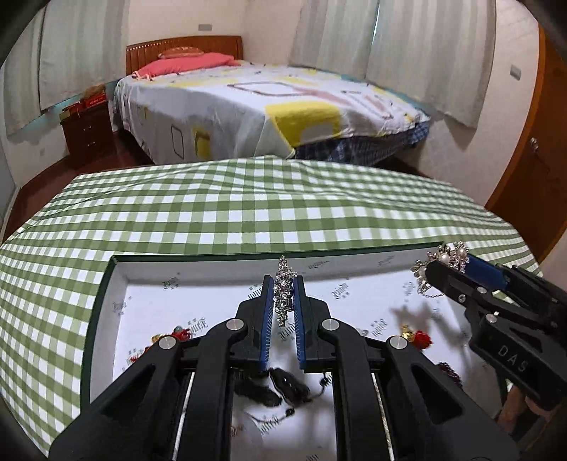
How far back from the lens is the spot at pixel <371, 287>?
190 millimeters
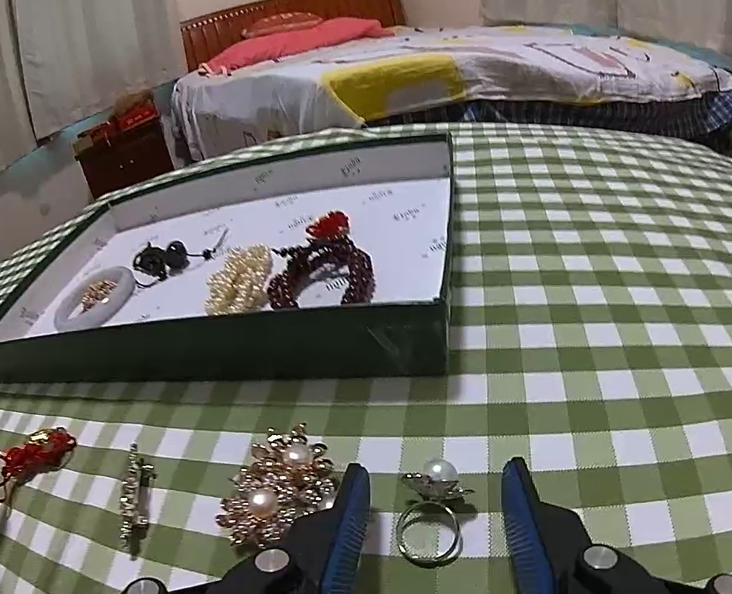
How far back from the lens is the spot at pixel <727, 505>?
92 millimeters
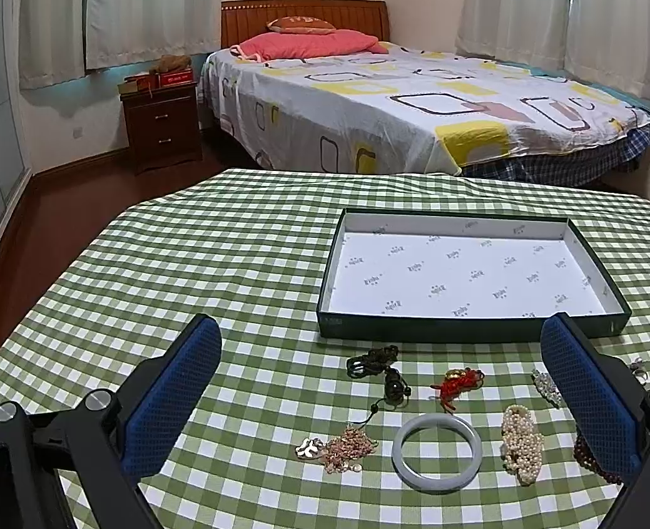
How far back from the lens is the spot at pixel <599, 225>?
515 millimeters
